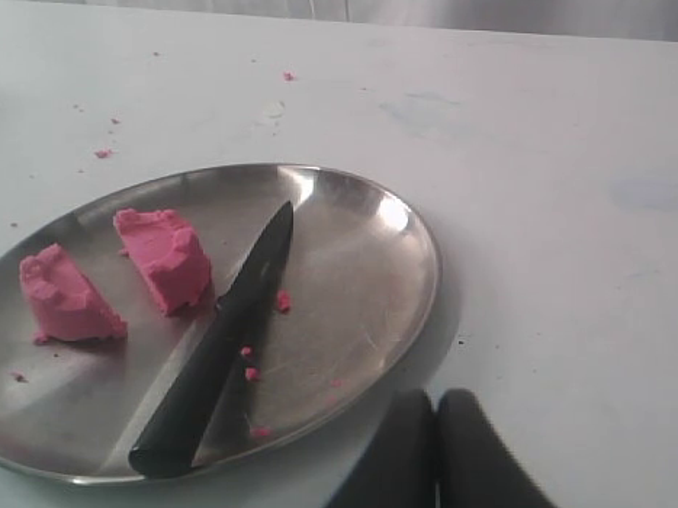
Operator: gripper aperture needed for the pink dough @ column 70, row 309? Round it.
Robot: 4 cm.
Operator: Which of these is closer to the viewer: the blade @ column 260, row 270 or the knife handle @ column 164, row 450?
Robot: The knife handle.
Operator: Give an estimate of the overall length of the pink dough @ column 70, row 309. Round it.
Robot: 6 cm.
